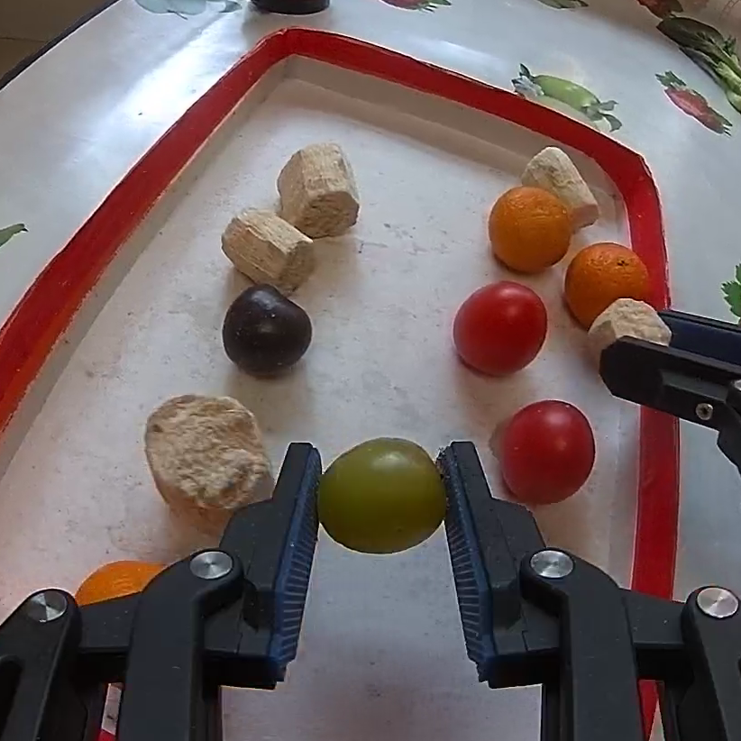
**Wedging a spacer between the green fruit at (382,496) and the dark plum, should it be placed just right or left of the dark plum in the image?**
right

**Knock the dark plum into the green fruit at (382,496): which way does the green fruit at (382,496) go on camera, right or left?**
right

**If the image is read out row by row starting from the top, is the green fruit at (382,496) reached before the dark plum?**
no

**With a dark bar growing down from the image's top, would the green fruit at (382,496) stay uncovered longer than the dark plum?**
yes

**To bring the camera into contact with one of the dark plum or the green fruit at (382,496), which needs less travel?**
the green fruit

